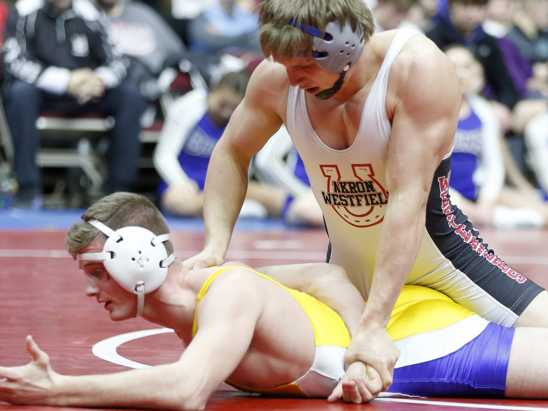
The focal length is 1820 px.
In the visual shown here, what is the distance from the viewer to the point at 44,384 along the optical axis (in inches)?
174

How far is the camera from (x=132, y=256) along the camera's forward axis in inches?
183

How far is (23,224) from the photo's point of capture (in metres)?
14.8

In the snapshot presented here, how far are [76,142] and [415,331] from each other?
12.7m

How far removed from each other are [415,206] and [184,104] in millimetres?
11754

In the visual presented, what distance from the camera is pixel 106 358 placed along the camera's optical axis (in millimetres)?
5784

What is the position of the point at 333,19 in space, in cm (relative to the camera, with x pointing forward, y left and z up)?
(485, -16, 49)

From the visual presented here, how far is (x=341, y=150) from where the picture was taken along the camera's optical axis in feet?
17.6

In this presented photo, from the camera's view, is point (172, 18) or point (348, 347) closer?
point (348, 347)

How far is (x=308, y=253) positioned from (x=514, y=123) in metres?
7.68

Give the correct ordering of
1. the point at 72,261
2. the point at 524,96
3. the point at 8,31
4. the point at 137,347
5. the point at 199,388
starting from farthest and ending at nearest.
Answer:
1. the point at 524,96
2. the point at 8,31
3. the point at 72,261
4. the point at 137,347
5. the point at 199,388

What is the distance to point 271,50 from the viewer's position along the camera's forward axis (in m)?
4.83

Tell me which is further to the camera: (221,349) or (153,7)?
(153,7)

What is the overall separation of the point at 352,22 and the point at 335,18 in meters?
0.09

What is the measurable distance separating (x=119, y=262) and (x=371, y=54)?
3.52 ft

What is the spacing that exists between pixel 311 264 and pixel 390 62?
0.90 metres

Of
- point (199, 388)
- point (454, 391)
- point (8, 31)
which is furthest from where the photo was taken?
point (8, 31)

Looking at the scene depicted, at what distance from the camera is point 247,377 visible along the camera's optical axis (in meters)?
4.98

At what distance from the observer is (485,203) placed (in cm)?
1577

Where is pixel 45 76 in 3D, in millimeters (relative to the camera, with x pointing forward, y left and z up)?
(16130, 2027, 1143)

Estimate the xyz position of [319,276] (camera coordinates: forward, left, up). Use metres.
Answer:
(5.61, -0.14, -0.22)

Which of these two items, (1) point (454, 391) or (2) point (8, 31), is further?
(2) point (8, 31)

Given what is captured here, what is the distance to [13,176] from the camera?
1629 centimetres
